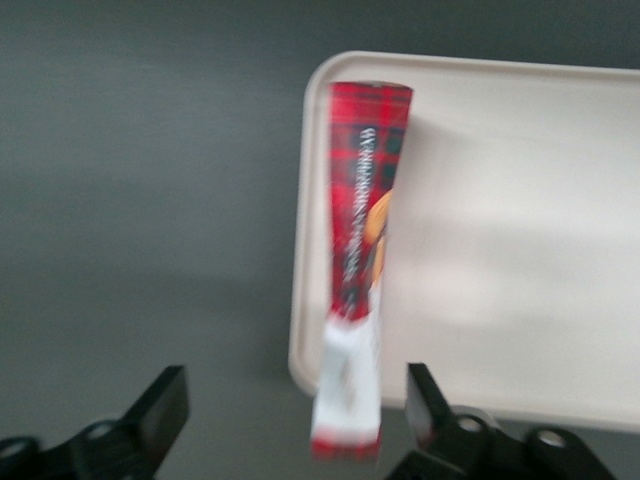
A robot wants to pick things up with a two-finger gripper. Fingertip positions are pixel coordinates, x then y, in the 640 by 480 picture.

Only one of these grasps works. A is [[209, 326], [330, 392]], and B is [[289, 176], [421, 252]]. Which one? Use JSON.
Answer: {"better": "B", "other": "finger_hits_object"}

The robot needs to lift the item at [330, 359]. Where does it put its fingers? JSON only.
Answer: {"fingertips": [[313, 269], [397, 275]]}

